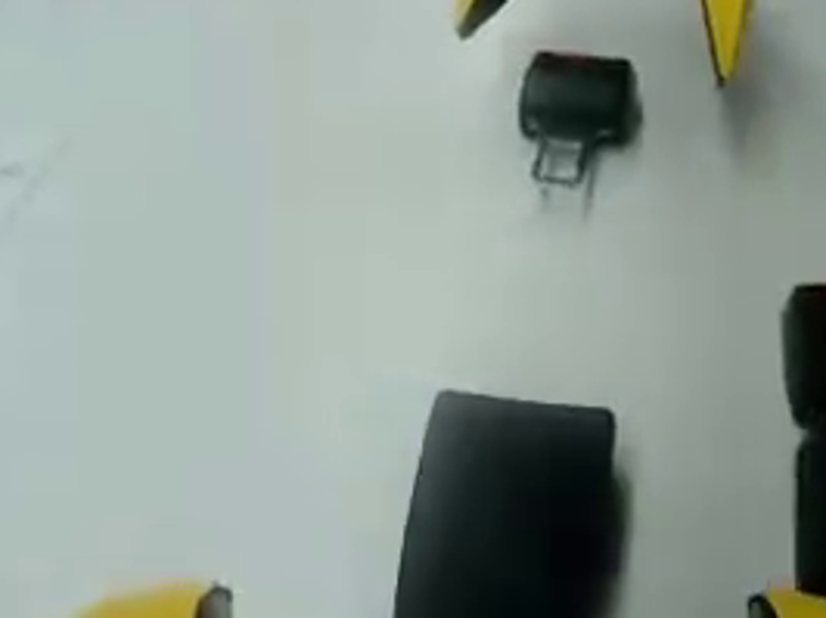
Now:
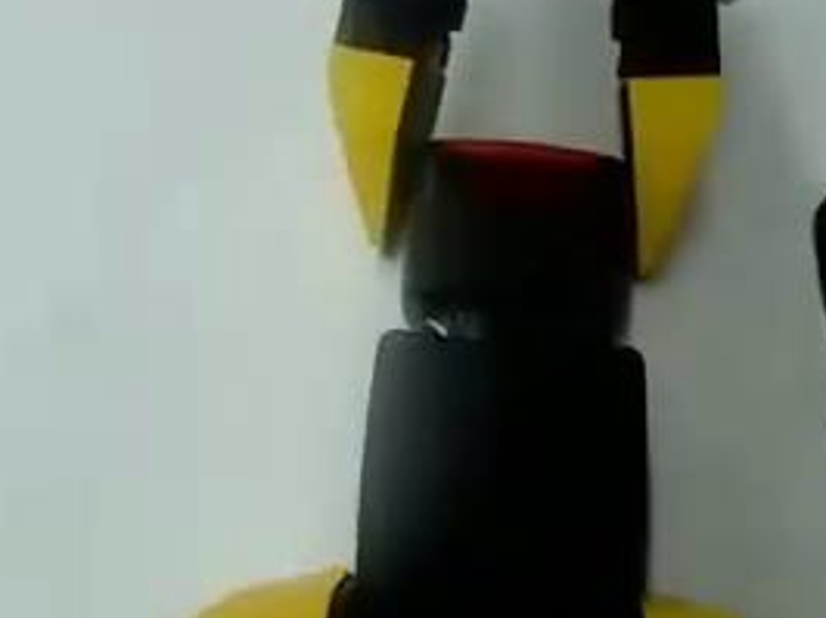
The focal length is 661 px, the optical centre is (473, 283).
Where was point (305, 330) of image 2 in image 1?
[383, 399]
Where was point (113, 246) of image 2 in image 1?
[240, 333]
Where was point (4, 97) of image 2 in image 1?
[146, 210]
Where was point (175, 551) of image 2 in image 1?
[275, 549]
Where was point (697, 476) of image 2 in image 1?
[669, 513]
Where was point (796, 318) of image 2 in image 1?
[765, 396]
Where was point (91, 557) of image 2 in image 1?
[210, 552]
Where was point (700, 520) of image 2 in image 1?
[669, 546]
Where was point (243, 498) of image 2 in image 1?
[329, 514]
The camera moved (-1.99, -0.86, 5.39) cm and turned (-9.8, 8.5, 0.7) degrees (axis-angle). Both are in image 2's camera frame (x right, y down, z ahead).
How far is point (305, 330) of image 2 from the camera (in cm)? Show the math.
In image 1: (383, 399)
Lens distortion: small
Corrected for the turn = (383, 399) rotated by (9.8, -8.5, -0.7) degrees = (283, 288)
Shift in y = 288 - 330 = -42 px
Pixels from centre = 288 - 283 = 5 px
Depth = (focal length · move down - pixels from centre · move ahead) / shift = (661 · (-0.86) - 5 · 5.39) / (-42) = (-568.46 - 26.95) / (-42) = -595.41 / (-42) = 14.2 cm
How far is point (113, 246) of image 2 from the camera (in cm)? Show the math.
In image 1: (240, 333)
Lens distortion: too large to triangulate
Depth ≈ 15.9 cm
